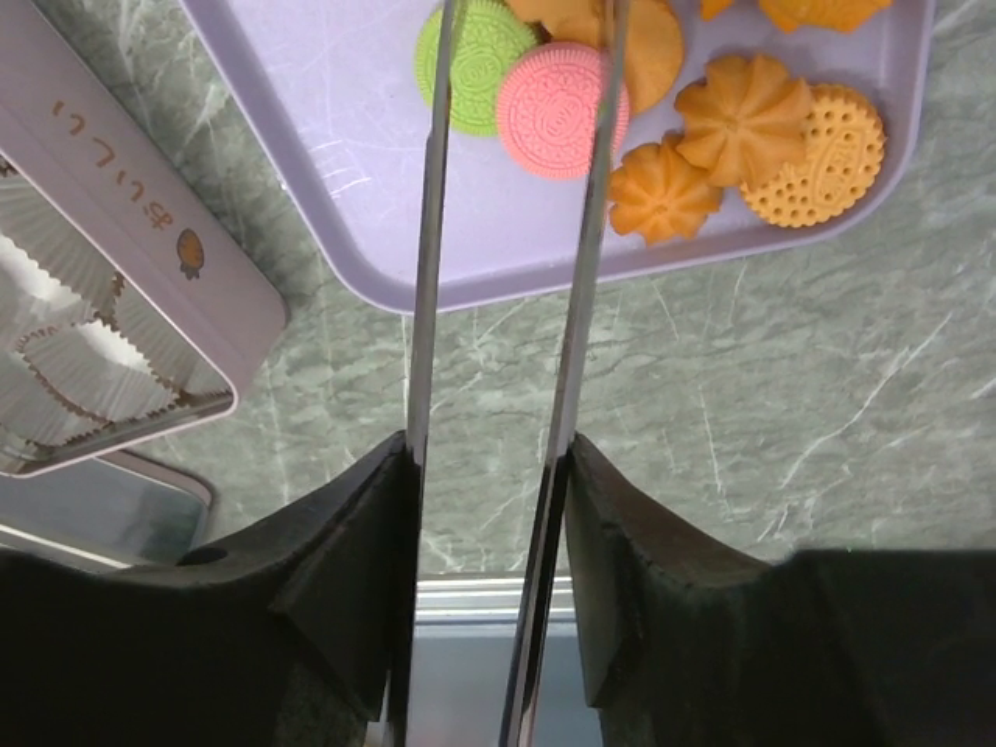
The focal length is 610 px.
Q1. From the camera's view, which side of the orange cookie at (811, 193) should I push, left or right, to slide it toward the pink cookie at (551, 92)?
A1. Right

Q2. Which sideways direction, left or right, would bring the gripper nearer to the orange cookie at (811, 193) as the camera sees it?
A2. Right

